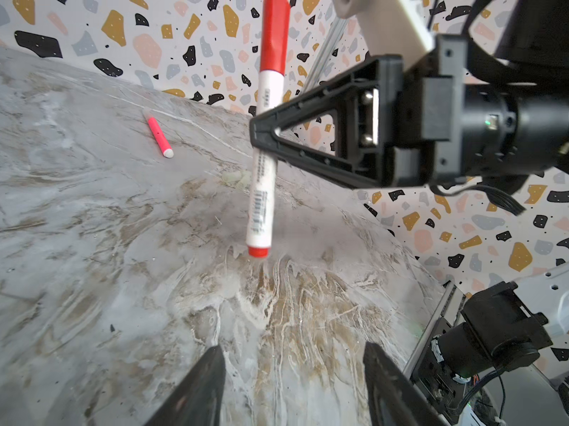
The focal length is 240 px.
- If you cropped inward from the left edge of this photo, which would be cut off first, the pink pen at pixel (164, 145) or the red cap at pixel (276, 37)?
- The pink pen.
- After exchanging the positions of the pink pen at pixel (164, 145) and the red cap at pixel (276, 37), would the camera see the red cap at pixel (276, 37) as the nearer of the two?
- No.
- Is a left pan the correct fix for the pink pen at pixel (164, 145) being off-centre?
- Yes.
